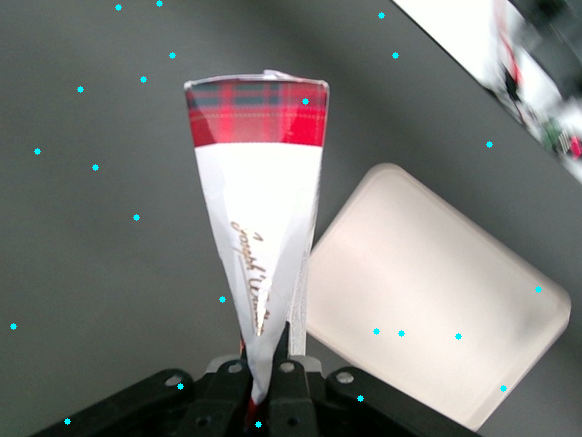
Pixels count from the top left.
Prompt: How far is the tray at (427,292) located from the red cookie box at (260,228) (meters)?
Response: About 0.477 m.

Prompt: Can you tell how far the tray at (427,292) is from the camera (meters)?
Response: Close to 0.523 m.

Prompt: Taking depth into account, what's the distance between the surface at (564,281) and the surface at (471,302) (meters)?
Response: Approximately 0.144 m.

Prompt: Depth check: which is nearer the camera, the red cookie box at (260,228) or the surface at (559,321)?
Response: The red cookie box at (260,228) is in front.

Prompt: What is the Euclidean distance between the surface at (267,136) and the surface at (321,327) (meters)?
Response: Around 0.457 m, point to point.

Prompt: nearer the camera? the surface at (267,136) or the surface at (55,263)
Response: Looks like the surface at (267,136).

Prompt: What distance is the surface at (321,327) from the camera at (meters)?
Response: It's 0.523 m away.

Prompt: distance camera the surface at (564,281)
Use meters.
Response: Its depth is about 0.527 m.

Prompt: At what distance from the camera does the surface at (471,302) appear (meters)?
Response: That's 0.526 m.

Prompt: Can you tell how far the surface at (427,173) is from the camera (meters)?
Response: It's about 0.505 m away.

